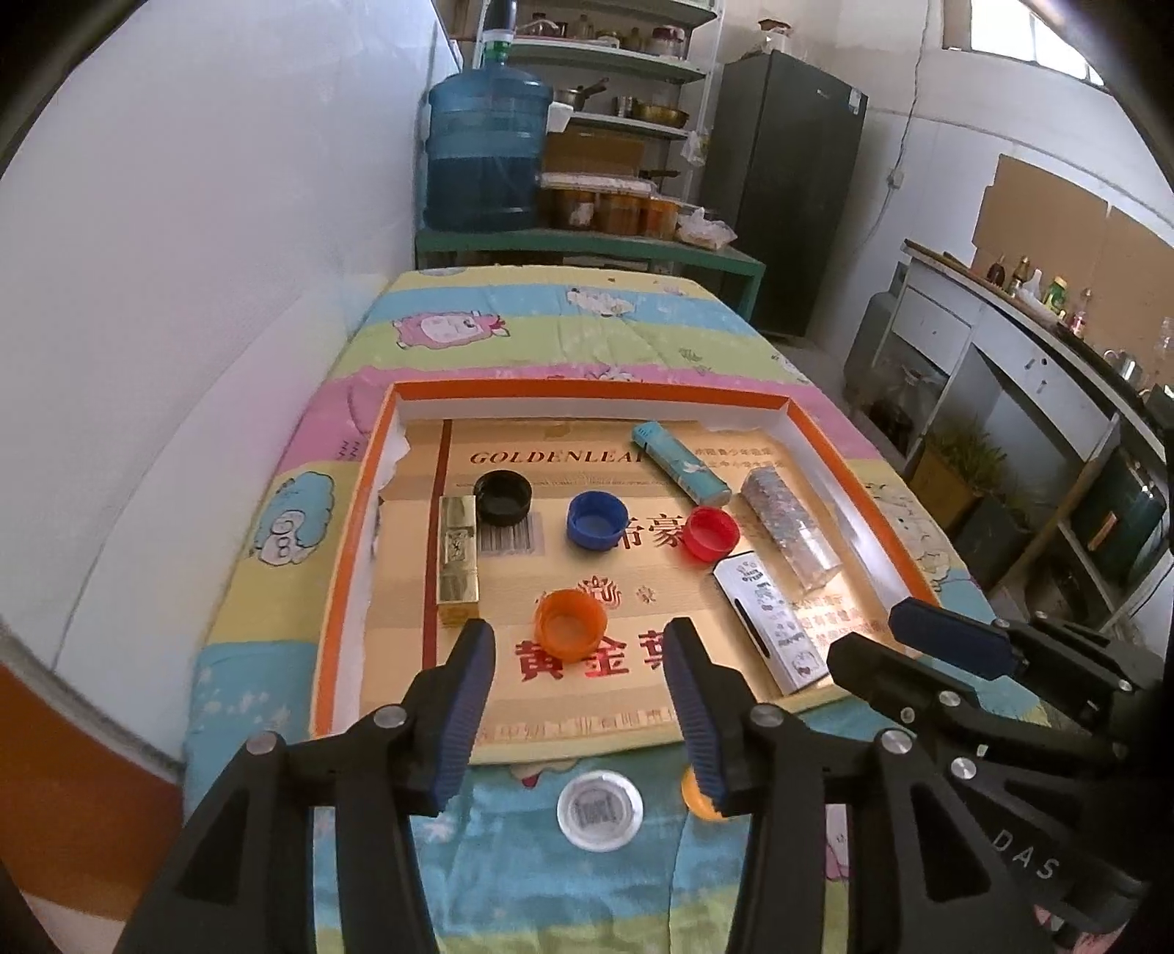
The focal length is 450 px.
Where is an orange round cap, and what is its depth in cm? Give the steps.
Pixel: (569, 621)
Endpoints: (537, 609), (601, 639)
Apparent size = √((601 − 537)² + (639 − 609)²) = 71 px
Real size ≈ 3.0 cm
Depth = focal length × real size ÷ apparent size = 450 × 3.0 ÷ 71 = 19.0 cm
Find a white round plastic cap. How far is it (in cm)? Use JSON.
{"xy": [601, 806], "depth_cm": 14.0}
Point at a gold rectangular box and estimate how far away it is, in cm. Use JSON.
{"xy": [458, 594], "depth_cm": 17.9}
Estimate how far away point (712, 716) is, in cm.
7.8
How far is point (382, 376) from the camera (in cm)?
33.7
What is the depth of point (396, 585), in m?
0.20
